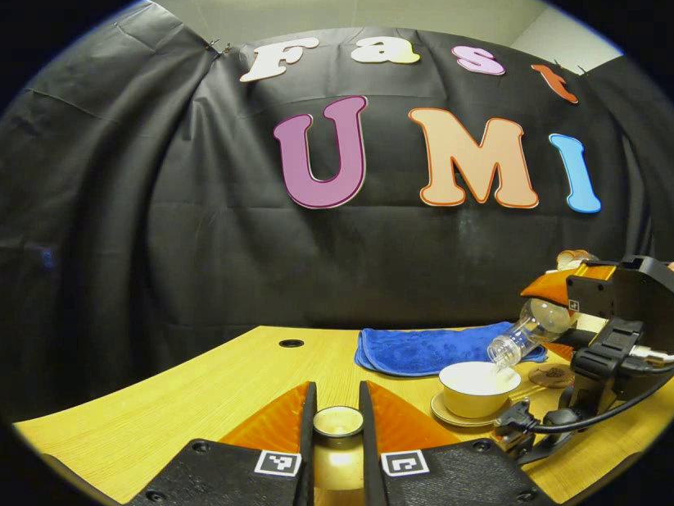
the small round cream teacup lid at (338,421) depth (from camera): 9.9 cm
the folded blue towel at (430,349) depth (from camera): 37.3 cm
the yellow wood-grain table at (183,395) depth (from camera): 23.2 cm
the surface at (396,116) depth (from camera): 61.6 cm
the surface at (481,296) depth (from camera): 57.8 cm
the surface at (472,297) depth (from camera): 58.4 cm
